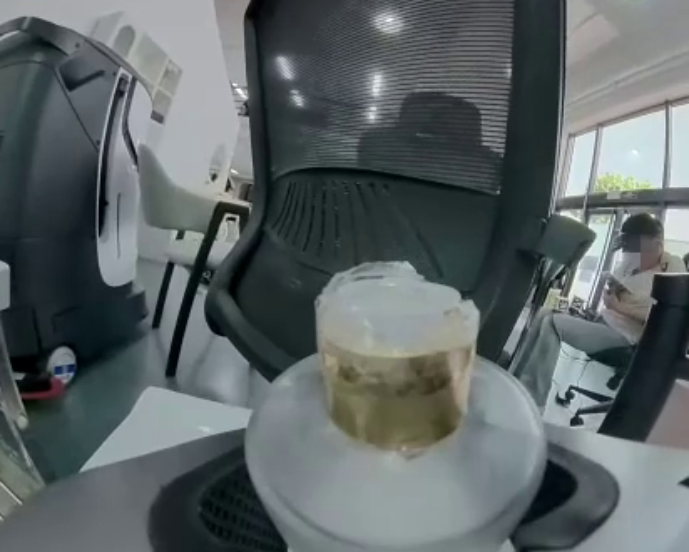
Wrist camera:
Which has more distance from the camera: the point at column 499, row 340 or the point at column 567, row 285?
The point at column 567, row 285
Give the depth of the point at column 530, row 377 relative to the camera. [cm] No need to be exact.
96 cm
What's the camera's distance to the point at column 241, row 383, in cm? No need to be exact.
89 cm
Is the point at column 181, row 333 more in the foreground than the point at column 403, row 141? Reply YES or NO.
NO
Tell me the distance from the viewpoint to the point at column 455, row 168. [cm] No need to be exact.
20 cm
Estimate, in the real 3D scene, the distance from the point at column 567, row 285 to the point at column 181, row 333. [cm] No need to be exact.
526 cm
